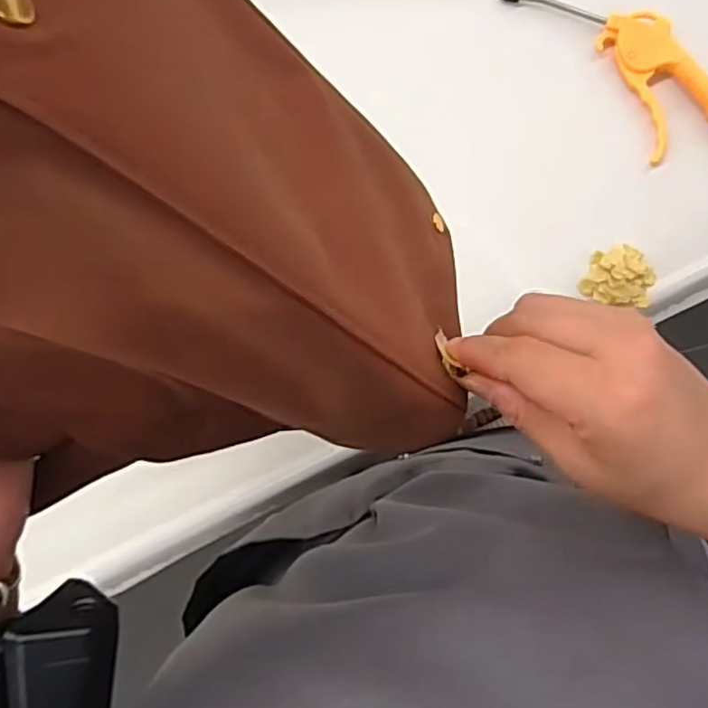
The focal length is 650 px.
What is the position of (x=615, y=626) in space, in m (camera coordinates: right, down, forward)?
(0.085, 0.085, 0.211)

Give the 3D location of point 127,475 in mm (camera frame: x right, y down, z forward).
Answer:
(-171, 89, 581)

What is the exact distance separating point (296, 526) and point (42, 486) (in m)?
0.185

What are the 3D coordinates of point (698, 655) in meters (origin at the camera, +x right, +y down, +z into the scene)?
(0.107, 0.091, 0.199)

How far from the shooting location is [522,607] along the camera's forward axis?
22.3cm

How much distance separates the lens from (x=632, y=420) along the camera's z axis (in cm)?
21.9

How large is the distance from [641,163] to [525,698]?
452 millimetres

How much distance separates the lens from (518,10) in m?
0.534

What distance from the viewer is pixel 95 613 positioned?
11.45 inches

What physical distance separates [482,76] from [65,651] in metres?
0.500

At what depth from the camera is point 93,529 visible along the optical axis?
0.572 metres

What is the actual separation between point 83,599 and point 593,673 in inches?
7.76

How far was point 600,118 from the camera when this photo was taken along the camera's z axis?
0.525m

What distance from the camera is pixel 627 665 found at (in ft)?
0.655

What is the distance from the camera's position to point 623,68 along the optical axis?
0.504 metres

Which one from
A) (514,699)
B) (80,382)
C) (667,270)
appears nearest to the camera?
(514,699)

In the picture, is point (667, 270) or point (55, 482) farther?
point (667, 270)

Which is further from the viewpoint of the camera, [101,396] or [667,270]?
[667,270]

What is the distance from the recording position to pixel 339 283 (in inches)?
8.50

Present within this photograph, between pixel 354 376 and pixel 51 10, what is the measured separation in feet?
0.456

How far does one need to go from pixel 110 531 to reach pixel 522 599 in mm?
429

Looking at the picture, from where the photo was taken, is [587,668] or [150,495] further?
[150,495]

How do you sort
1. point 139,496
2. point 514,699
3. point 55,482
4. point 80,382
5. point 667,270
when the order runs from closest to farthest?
point 514,699 → point 80,382 → point 55,482 → point 667,270 → point 139,496
